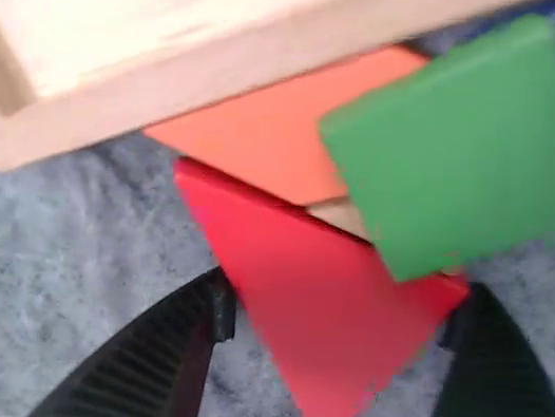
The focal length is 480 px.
[request] Distance of the red triangle at (288,259) from the lens? I need it in centimetres.
[reply] 10.8 cm
[request] How much distance separates the camera from the surface at (544,14)? I need it in centimetres.
[reply] 7.5 cm
[request] So how far away from us is the surface at (21,349) in this picture? I need it in centimetres.
[reply] 13.6 cm
[request] Give me the depth of the surface at (17,221). I need it in centimetres.
[reply] 11.3 cm
